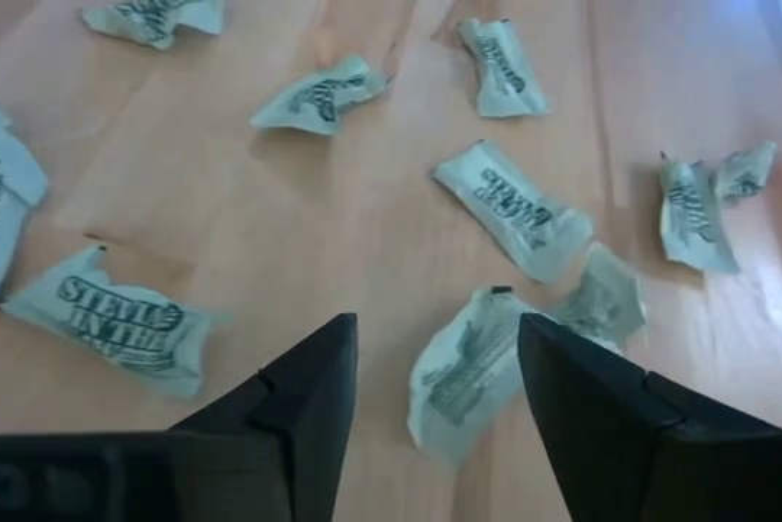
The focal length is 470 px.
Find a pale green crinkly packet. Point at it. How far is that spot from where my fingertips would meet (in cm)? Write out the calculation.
Where the fingertips would meet: at (451, 339), depth ≈ 10.9 cm
Pale green crinkly packet: at (540, 231), depth ≈ 17.8 cm
Ahead = object depth - fingertip depth = 17.8 - 10.9 = 6.9 cm
Right of the fingertips ≈ 4.0 cm
Down from the fingertips ≈ -2.9 cm
Total distance = √(ahead² + right² + down²) = √(6.9² + 4.0² + (-2.9)²) = 8.5 cm
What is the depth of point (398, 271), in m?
0.158
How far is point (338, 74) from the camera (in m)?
0.185
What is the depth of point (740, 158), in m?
0.227
